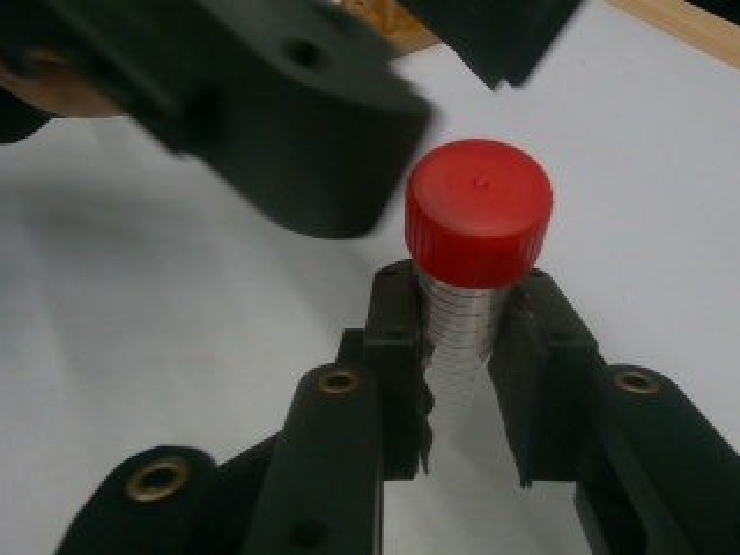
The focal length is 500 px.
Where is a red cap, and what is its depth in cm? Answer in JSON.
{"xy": [479, 190], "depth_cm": 6.4}
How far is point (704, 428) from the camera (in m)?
0.061
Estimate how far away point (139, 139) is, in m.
0.312
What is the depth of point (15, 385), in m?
0.211
